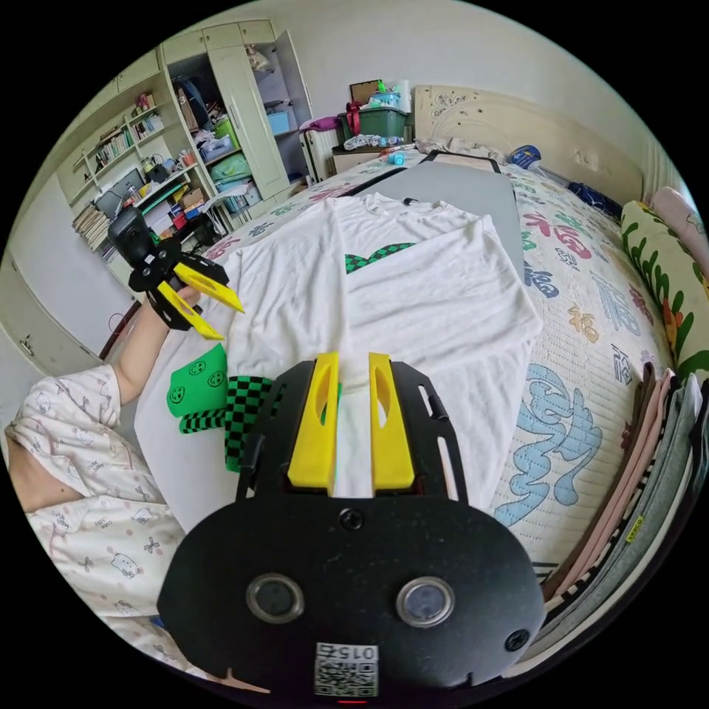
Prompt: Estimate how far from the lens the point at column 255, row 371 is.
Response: 8.8 in, roughly.

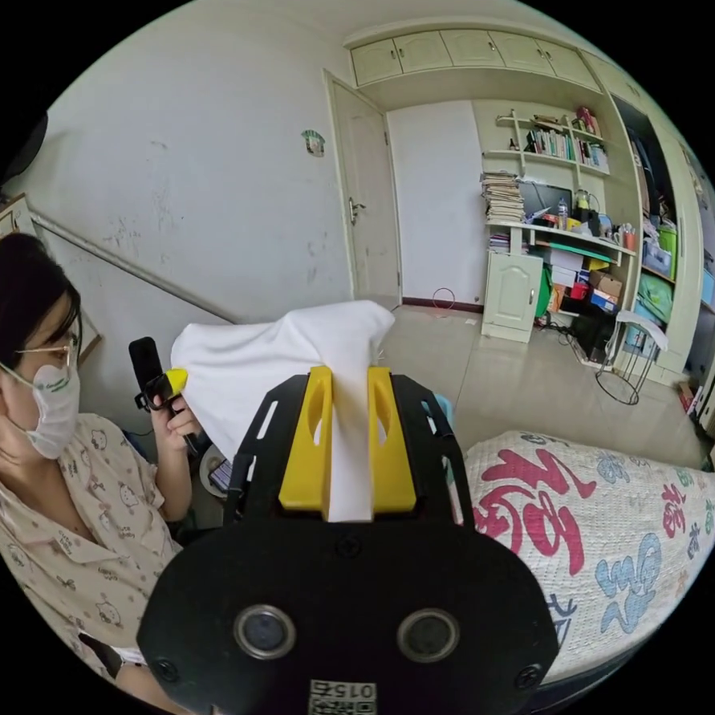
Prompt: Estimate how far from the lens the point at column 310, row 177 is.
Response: 49.3 in, roughly.

